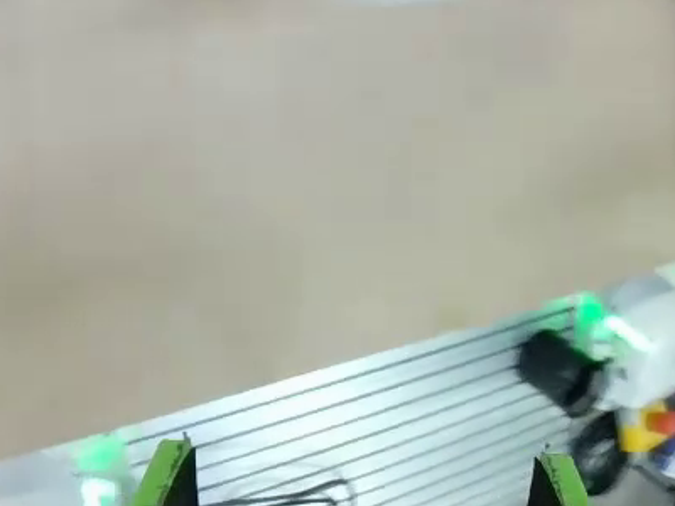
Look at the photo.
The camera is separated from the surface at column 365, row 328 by 19.4 in.
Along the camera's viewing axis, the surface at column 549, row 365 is 28.8 in out.
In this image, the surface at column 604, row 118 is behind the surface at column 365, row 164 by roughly 2.8 in.
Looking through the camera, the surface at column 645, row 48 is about 20.1 in away.
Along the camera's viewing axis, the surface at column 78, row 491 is 21.4 in out.
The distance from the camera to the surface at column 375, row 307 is 19.3 in.
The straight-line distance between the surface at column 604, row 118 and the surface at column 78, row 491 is 24.5 in.
